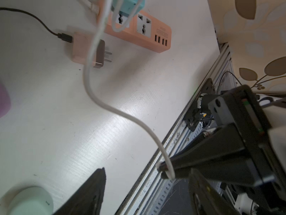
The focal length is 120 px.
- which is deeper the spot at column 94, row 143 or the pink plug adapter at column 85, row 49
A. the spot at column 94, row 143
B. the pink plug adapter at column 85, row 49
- A
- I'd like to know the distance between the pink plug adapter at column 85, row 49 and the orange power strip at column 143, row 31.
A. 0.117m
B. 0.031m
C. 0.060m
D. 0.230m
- A
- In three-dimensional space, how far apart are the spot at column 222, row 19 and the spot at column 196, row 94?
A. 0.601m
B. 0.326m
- B
